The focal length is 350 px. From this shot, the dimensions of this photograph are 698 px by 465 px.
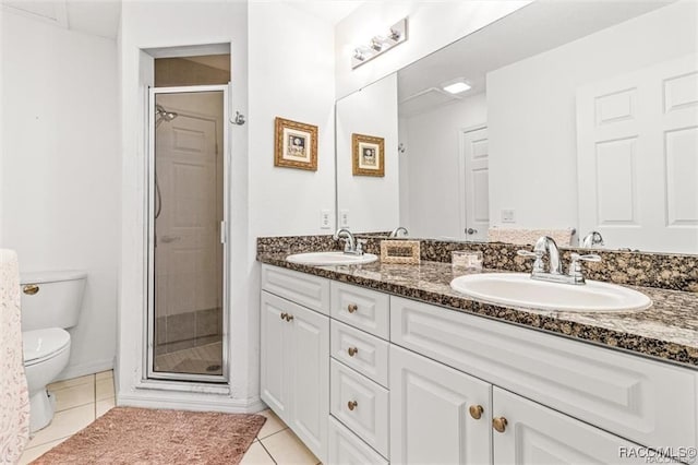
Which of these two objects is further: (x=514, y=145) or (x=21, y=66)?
(x=21, y=66)

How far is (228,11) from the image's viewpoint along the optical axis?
6.54 ft

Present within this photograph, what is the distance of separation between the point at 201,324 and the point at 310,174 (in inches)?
44.1

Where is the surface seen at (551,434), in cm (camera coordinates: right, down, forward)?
(41, 41, 71)

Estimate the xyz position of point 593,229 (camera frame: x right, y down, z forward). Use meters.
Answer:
(0.81, -0.01, 1.17)

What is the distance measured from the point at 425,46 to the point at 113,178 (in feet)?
7.39

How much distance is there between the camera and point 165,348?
207cm

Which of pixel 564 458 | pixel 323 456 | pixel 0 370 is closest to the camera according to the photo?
pixel 564 458

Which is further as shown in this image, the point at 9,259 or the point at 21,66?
the point at 21,66

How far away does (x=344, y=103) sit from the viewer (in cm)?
224

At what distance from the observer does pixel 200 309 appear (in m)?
2.09

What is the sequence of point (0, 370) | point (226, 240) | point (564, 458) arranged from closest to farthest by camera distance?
point (564, 458) → point (0, 370) → point (226, 240)

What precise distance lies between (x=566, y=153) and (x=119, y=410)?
247cm

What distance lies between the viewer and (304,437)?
58.7 inches

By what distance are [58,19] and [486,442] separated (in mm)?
3201

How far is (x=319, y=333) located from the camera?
142cm

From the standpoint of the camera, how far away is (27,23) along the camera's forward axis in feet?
7.36

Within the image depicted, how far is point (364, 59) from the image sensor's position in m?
2.07

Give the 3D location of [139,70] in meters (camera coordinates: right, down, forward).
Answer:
(-1.21, -0.94, 2.03)

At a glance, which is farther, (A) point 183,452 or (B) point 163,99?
(B) point 163,99

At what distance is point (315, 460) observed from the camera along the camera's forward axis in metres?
1.55

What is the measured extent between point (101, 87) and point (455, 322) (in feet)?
9.27

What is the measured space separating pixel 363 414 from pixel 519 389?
0.60m
